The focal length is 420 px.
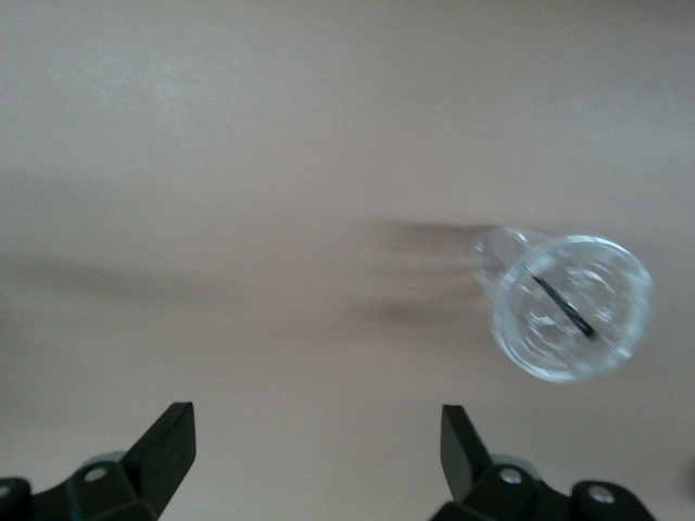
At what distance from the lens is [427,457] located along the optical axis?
1.523 ft

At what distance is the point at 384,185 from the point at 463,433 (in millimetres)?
291

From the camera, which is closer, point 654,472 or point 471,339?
point 471,339

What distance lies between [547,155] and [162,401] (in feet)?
1.512

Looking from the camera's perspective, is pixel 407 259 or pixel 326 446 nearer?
pixel 407 259

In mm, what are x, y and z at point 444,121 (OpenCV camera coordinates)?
(84, -126, 374)

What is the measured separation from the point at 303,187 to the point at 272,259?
77mm

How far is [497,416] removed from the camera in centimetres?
45.0

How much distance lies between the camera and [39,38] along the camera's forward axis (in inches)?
14.27

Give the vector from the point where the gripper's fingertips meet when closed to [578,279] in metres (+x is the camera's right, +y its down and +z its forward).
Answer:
(0.155, -0.049, 0.101)

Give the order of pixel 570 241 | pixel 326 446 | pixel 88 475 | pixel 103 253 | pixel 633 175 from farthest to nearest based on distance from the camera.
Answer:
1. pixel 326 446
2. pixel 103 253
3. pixel 633 175
4. pixel 570 241
5. pixel 88 475

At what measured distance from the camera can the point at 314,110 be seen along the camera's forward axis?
1.226 ft

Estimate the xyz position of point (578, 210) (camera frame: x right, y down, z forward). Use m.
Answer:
(0.214, -0.049, 0.392)

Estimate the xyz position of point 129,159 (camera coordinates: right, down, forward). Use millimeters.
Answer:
(-204, -96, 387)

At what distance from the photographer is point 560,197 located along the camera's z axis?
38.9 cm

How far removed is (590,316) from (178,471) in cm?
25.4

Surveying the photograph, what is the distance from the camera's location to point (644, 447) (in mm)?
458

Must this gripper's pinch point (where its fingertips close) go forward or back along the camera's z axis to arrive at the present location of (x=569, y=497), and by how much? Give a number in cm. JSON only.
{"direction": "back", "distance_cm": 6.3}

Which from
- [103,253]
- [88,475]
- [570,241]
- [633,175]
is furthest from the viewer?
[103,253]

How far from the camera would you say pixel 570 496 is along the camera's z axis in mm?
99

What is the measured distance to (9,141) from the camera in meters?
0.385

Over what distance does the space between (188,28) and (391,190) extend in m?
0.225

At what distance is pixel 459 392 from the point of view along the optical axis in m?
0.443

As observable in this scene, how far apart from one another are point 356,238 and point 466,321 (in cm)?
14.0

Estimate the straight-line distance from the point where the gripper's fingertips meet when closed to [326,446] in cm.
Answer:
33.2

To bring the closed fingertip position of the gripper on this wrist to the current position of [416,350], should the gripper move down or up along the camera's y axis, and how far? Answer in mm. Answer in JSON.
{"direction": "down", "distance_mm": 30}

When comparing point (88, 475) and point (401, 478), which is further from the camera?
point (401, 478)
